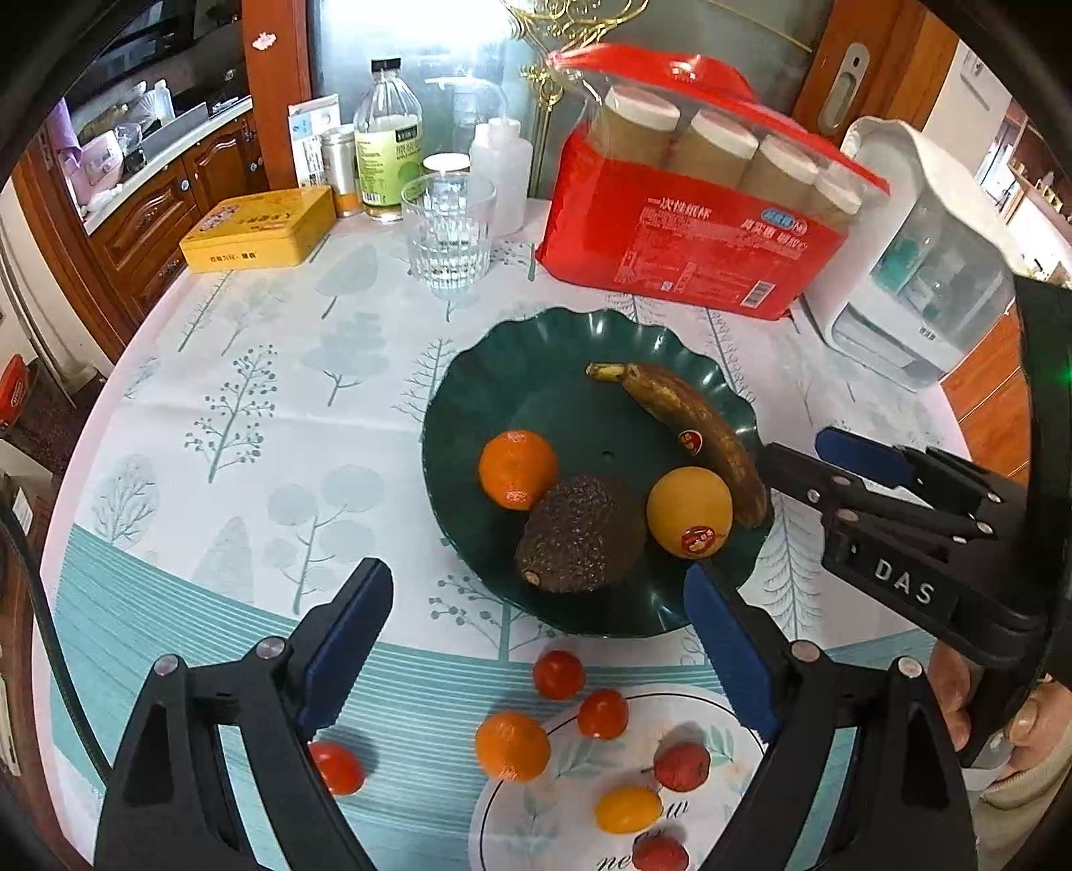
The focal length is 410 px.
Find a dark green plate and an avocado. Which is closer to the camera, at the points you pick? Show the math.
Dark green plate: at (522, 376), depth ≈ 29.7 cm
Avocado: at (586, 530), depth ≈ 19.4 cm
Depths: 19.4 < 29.7
Closer to the camera: avocado
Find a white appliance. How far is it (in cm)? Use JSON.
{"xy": [872, 309], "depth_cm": 31.4}
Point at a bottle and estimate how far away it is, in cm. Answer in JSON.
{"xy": [388, 113], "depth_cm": 29.4}
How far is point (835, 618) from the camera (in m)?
0.243
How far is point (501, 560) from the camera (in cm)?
22.3
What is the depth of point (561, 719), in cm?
20.0
